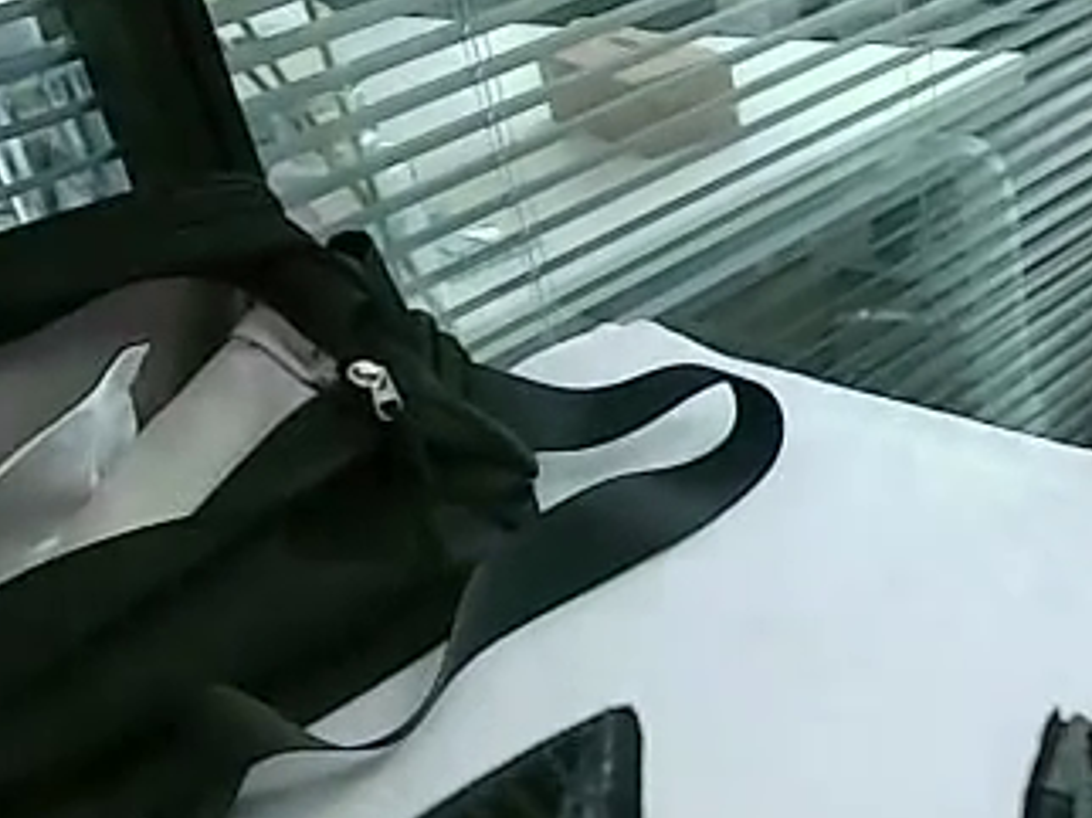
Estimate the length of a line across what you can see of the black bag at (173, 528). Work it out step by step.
Physical size ≈ 20.1 cm
Opposite edges: (51, 223), (264, 756)
Size in pixels = √((264 - 51)² + (756 - 223)²) = 574 px
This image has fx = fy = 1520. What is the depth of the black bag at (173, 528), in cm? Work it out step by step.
Distance from the camera = focal length × physical size / size in pixels = 1520 × 20.1 / 574 = 53.2 cm
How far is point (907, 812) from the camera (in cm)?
50.0
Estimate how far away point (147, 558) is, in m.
0.516
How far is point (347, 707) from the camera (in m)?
0.583
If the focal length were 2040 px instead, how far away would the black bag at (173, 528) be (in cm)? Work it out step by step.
Distance from the camera = focal length × physical size / size in pixels = 2040 × 20.1 / 574 = 71.4 cm
